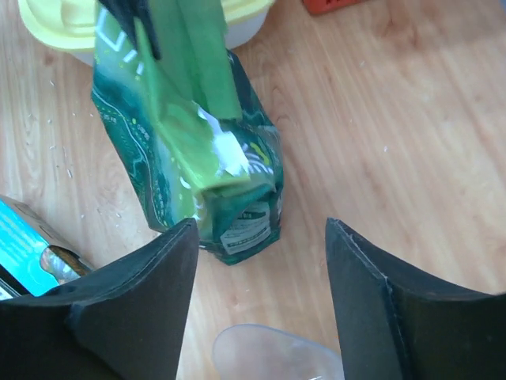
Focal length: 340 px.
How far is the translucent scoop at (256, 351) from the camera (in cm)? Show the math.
Real size ~ 11.5 cm
Endpoints: (213, 351), (332, 351)
Size in the image = 332 - 213 = 119 px
Depth = focal length * real size / size in the image = 340 * 11.5 / 119 = 32.9 cm
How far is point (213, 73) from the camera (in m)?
0.240
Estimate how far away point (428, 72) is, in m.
0.420
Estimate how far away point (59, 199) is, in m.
0.370
